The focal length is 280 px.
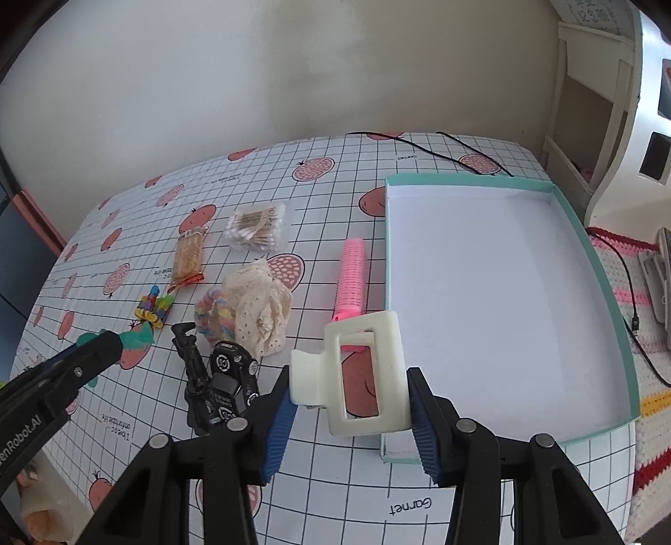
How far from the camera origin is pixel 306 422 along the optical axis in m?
0.190

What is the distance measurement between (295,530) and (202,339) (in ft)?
0.669

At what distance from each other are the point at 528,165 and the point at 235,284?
46.3 centimetres

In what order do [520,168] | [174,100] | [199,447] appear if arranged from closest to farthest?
[199,447] → [520,168] → [174,100]

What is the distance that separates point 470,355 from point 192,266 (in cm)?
30.7

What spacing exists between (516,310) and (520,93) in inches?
18.77

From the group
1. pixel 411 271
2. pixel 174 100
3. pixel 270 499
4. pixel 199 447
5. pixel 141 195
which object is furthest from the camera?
pixel 141 195

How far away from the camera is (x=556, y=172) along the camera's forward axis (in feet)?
1.290

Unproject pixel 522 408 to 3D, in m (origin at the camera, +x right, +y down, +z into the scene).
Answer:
(0.145, 0.102, 0.157)

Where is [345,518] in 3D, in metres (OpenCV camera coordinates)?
(0.005, 0.173, 0.137)

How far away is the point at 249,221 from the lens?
1.016 feet

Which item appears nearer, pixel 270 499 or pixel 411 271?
pixel 270 499

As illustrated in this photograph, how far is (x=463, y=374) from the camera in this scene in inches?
7.36

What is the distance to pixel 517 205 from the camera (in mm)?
284

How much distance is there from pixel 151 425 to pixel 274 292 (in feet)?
0.653

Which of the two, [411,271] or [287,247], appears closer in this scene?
[411,271]

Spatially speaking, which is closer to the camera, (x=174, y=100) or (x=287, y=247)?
(x=287, y=247)

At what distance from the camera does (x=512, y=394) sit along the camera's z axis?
166 mm

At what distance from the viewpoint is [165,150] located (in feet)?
1.998

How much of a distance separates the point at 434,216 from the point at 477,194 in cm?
7.4

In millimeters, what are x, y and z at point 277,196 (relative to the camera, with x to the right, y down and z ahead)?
(-84, -112, 385)

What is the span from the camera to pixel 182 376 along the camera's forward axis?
0.234m

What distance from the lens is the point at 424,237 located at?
279 mm
